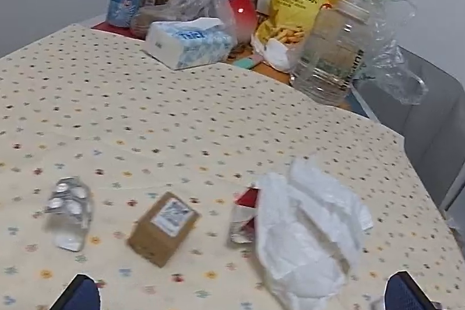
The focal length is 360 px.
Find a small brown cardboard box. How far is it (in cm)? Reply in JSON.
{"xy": [161, 230], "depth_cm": 24.3}
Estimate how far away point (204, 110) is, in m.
0.48
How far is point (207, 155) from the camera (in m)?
0.39
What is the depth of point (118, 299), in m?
0.22
